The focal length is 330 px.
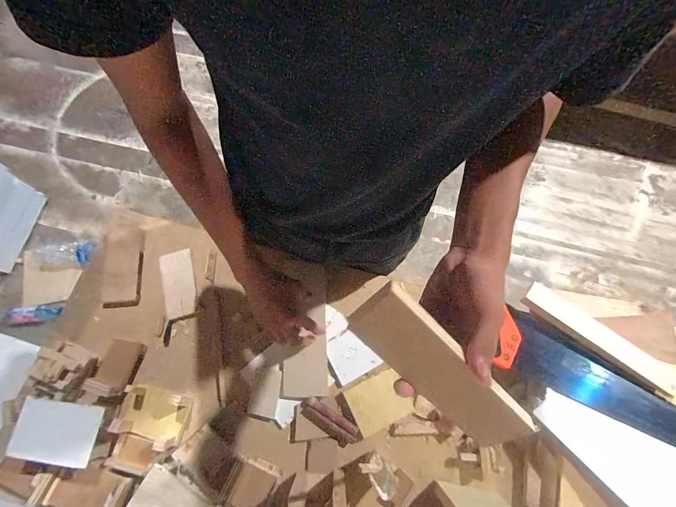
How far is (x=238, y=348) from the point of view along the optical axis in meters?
0.616

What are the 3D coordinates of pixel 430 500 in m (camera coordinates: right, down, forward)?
(0.155, 0.414, 0.546)

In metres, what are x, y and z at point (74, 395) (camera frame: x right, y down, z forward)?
(-0.461, 0.248, 0.575)

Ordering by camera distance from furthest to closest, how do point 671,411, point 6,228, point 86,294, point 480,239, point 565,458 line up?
point 6,228 → point 86,294 → point 565,458 → point 671,411 → point 480,239

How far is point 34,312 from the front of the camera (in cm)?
130.0

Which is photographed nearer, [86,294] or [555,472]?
[555,472]

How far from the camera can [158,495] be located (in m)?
0.491

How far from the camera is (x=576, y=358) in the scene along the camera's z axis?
1.841 feet

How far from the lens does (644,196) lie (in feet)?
5.403

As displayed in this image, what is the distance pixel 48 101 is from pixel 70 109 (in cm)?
9.1

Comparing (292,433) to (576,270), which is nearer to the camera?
(292,433)

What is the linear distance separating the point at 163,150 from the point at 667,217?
2.209 m

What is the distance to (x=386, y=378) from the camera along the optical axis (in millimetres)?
596

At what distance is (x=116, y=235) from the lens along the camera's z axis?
670 mm

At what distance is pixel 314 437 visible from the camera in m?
0.568

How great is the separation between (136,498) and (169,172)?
48.3cm

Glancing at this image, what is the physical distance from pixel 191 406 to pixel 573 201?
193.7 centimetres

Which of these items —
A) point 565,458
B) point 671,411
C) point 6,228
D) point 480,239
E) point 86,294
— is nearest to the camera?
point 480,239

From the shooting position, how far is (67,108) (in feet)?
5.403

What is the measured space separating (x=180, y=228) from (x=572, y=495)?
2.744 ft

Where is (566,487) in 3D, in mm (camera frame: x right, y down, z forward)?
(365, 374, 520)

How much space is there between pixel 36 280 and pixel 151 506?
127.3 centimetres
